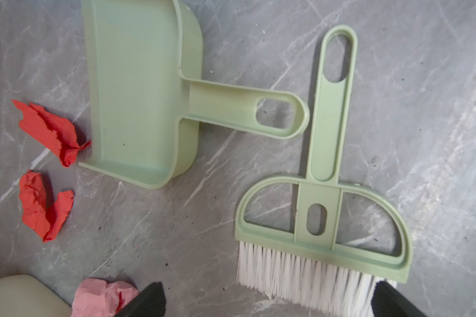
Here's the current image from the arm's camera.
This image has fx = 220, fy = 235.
<question>A mislabeled point sits on the matching dustpan at (129,83) although it was supposed to mark the pale green brush at (317,196). Is the mistake an offset to the right or left?
a) left b) right</question>
<answer>a)</answer>
<question>After releasing the matching dustpan at (129,83), which way in the camera image should the wrist move to get to the pale green brush at (317,196), right or left?
a) left b) right</question>
<answer>b)</answer>
